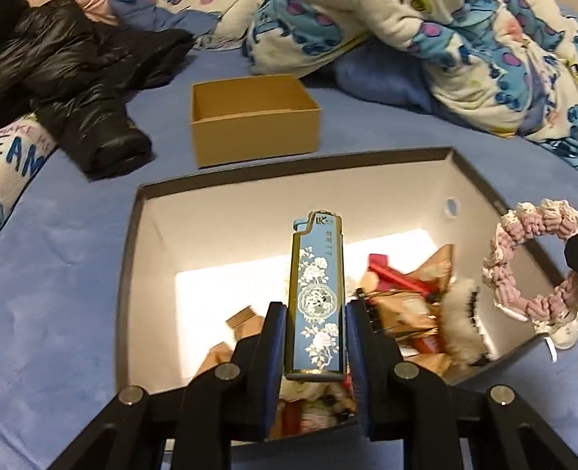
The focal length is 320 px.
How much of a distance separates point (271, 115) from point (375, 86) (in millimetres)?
304

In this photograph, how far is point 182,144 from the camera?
1.716ft

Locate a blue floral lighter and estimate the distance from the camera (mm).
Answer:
(316,295), 123 mm

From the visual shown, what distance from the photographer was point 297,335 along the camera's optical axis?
11.4 centimetres

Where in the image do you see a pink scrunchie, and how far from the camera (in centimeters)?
(534, 267), 20.4 centimeters

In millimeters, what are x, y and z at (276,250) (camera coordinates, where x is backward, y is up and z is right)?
(-337, -16, -13)

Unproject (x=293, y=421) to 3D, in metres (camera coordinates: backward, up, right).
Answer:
(-0.213, -0.141, 0.000)

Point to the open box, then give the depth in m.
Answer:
[474, 186], 0.269 m

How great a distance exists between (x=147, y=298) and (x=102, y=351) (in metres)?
0.11

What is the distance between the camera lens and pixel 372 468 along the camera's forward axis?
198 millimetres

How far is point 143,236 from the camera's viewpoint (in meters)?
0.24

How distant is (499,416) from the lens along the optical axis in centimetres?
5.2

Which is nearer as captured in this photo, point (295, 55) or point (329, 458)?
point (329, 458)

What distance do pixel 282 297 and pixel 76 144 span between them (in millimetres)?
434

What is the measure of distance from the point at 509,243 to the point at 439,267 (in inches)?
5.59

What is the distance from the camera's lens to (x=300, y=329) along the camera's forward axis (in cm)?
11.5

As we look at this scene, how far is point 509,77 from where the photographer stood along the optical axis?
486 millimetres

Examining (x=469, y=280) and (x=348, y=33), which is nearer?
(x=469, y=280)

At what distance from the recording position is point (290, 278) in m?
0.13
